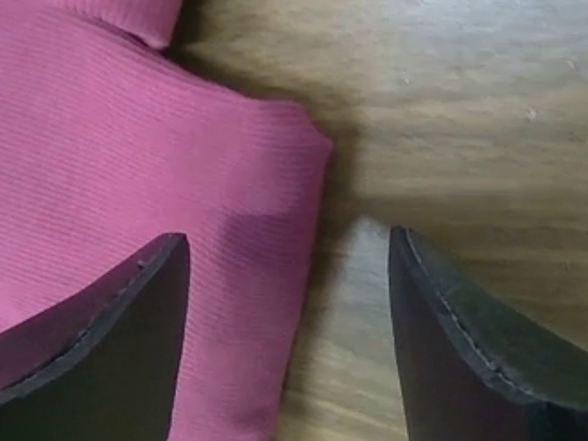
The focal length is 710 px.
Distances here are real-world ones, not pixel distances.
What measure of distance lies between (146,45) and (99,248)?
0.050m

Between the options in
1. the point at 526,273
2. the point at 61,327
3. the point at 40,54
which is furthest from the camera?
the point at 40,54

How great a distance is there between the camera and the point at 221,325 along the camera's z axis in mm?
163

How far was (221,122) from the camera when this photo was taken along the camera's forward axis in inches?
5.81

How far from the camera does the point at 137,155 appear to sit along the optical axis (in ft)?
0.526

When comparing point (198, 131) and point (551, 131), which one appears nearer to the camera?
point (551, 131)

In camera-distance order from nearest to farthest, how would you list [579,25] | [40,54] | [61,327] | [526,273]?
[61,327]
[579,25]
[526,273]
[40,54]

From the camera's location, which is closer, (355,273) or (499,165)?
(499,165)

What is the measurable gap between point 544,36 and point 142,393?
0.091 meters

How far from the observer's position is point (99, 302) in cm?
10.4

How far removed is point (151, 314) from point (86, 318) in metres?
0.019

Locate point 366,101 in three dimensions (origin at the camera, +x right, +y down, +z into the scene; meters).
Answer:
(0.016, -0.026, 0.150)

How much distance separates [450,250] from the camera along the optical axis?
0.150 metres

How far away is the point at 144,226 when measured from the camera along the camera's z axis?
6.50 inches

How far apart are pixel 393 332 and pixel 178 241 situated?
0.051m

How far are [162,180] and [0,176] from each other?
4.7 centimetres

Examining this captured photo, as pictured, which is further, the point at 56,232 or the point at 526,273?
the point at 56,232

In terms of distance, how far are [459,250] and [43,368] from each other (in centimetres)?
9.3

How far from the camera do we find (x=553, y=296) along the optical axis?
140 mm

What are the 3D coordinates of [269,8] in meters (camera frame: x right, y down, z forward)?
(-0.005, -0.048, 0.156)

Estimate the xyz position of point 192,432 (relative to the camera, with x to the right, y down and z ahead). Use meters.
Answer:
(-0.024, 0.050, 0.175)

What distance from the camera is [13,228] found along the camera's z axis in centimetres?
17.9

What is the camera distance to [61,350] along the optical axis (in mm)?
87
